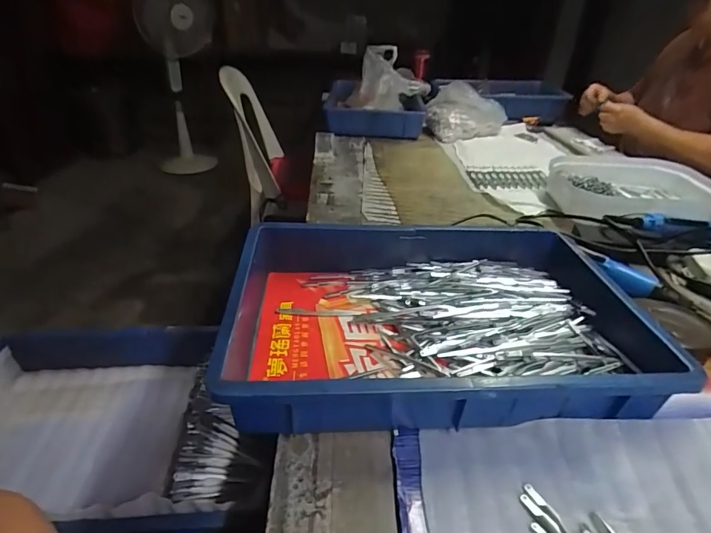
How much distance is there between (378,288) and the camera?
1.865 feet

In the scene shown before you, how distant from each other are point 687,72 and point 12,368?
1.622m

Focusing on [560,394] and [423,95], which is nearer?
[560,394]

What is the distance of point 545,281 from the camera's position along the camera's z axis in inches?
22.54

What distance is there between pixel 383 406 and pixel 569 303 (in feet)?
1.016

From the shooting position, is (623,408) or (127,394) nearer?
(623,408)

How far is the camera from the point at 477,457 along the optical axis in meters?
0.373

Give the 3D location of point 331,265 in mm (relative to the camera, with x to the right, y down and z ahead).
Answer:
(-35, -2, 608)

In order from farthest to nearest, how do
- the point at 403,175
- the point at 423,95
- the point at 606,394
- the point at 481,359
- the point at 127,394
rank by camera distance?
the point at 423,95 → the point at 403,175 → the point at 127,394 → the point at 481,359 → the point at 606,394

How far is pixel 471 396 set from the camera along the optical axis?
34.7 cm

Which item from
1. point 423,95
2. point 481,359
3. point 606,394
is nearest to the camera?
point 606,394

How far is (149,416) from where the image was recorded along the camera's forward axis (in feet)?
1.967

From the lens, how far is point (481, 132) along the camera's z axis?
49.88 inches

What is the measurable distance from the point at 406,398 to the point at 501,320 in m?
0.201

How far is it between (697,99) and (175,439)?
1.365 metres

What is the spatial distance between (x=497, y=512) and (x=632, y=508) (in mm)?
114

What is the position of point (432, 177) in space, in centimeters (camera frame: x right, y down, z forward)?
(18.0, -20.8, 97.8)

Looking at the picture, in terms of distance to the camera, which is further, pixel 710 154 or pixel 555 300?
pixel 710 154

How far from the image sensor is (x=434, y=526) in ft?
1.059

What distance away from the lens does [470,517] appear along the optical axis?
1.083 feet

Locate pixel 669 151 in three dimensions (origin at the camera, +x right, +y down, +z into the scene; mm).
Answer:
(807, -296, 1080)

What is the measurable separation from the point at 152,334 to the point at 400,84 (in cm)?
115.7

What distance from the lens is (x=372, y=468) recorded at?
36.5 cm
